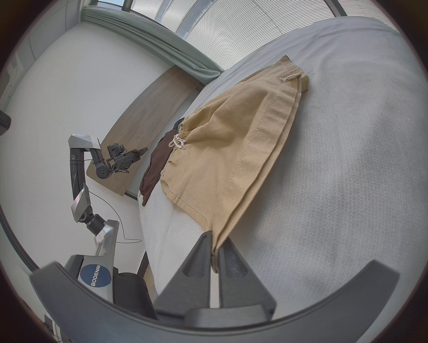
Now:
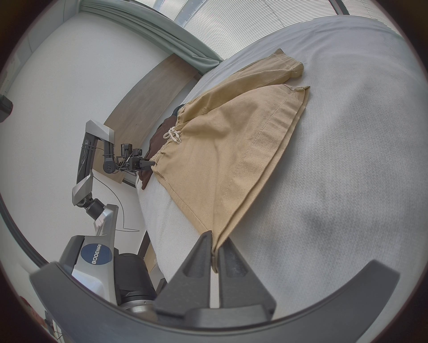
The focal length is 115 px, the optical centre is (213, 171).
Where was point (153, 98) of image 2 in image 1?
[155, 110]
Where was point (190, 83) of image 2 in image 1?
[192, 94]
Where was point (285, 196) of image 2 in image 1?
[290, 252]
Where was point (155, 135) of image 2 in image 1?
[157, 149]
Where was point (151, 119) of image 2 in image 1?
[153, 131]
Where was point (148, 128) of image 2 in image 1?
[150, 141]
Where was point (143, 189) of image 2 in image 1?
[143, 205]
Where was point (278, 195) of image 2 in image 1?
[283, 251]
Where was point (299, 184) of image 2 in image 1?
[309, 240]
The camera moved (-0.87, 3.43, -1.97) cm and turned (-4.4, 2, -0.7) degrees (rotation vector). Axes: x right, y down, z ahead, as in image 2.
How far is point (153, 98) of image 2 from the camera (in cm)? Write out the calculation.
Match in image 1: (155, 110)
Lens distortion: too large to triangulate
Depth ≈ 91.6 cm
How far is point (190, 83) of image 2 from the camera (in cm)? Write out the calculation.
Match in image 1: (192, 94)
Lens distortion: too large to triangulate
Depth ≈ 110.9 cm
